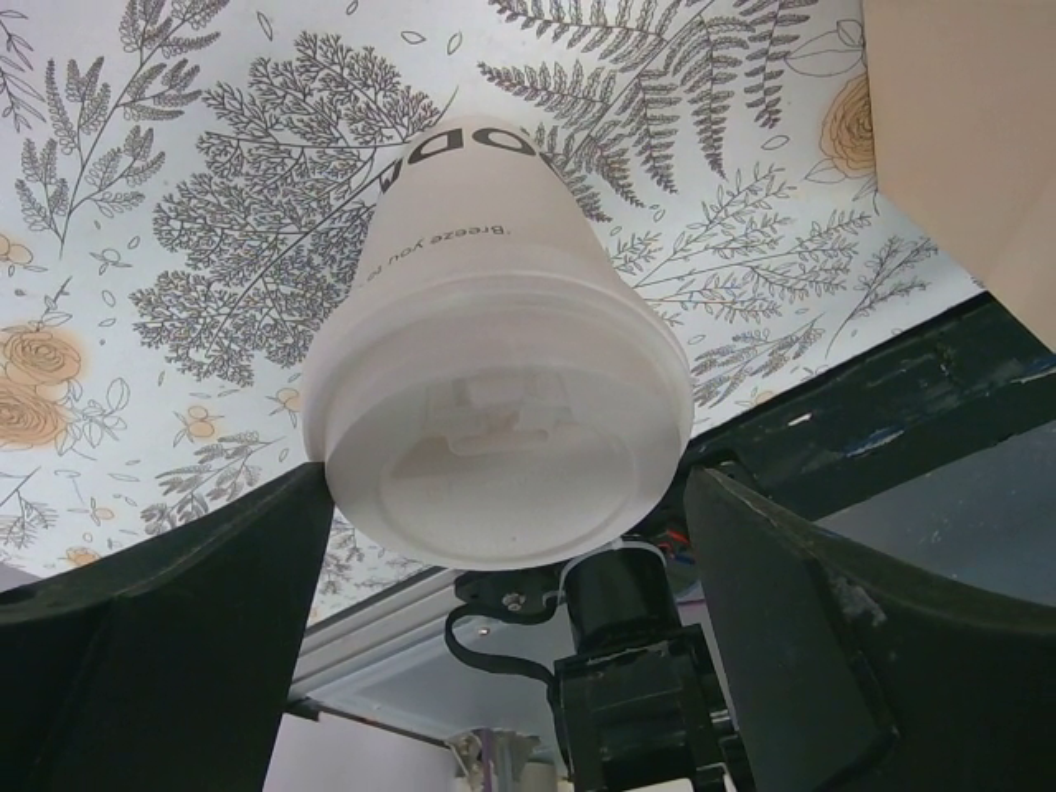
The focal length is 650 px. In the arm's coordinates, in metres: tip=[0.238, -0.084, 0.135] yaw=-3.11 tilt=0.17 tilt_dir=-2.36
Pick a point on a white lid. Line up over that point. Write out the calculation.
White lid: pixel (500, 419)
Going straight down, the gripper lands at: (509, 480)
Error right in the picture ≈ -0.001 m
Error up in the picture ≈ 0.025 m
Picture right, in the arm's axes = (cos(yaw), sin(yaw)) = (cos(-3.11), sin(-3.11)) = (-1.000, -0.032)
Picture up, in the arm's axes = (-sin(yaw), cos(yaw)) = (0.032, -1.000)
Move = error right × picture right + error up × picture up = -0.001 × (-1.000, -0.032) + 0.025 × (0.032, -1.000) = (0.002, -0.025) m
Goal = tip + move = (0.238, -0.084) + (0.002, -0.025) = (0.240, -0.109) m
Length of the move = √(0.002² + (-0.025)²) = 0.025 m
Lined up to begin with (within 0.02 m)? 0.025 ≥ 0.02, so no
